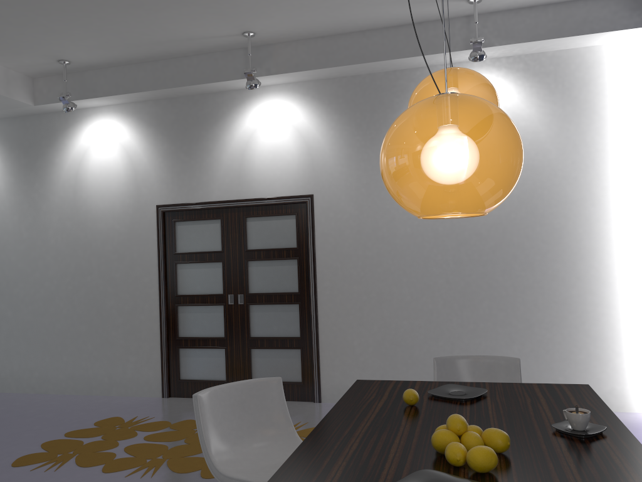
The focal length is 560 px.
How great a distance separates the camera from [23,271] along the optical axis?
21.1 feet

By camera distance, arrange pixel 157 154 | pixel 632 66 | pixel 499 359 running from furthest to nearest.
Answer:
pixel 157 154 > pixel 632 66 > pixel 499 359

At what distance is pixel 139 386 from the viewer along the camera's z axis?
6.01 m

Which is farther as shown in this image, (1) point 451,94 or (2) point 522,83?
(2) point 522,83

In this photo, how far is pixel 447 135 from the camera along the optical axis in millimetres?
1258

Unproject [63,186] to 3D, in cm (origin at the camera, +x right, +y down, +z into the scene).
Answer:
(-292, -62, 631)

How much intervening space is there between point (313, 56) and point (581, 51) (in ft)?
7.89

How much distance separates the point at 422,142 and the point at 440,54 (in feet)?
13.3

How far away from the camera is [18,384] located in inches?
253

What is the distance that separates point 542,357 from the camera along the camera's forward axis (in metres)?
4.96

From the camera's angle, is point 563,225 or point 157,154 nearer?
point 563,225

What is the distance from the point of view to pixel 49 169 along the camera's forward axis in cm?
636

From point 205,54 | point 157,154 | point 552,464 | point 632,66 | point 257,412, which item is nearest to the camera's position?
point 552,464

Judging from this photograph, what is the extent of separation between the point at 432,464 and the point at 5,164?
6.48 metres

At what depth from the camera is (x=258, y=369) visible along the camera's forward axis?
570cm

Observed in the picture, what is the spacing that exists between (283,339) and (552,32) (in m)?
3.74

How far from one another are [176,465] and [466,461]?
2845 millimetres

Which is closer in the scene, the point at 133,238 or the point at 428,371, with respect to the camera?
the point at 428,371

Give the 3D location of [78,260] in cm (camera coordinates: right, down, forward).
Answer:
(-273, 21, 624)

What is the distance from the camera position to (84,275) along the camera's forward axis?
621 centimetres

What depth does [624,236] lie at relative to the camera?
4.81 meters

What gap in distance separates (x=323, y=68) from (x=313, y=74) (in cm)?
18

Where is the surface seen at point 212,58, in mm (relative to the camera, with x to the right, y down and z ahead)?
(-1081, -1810, 5525)
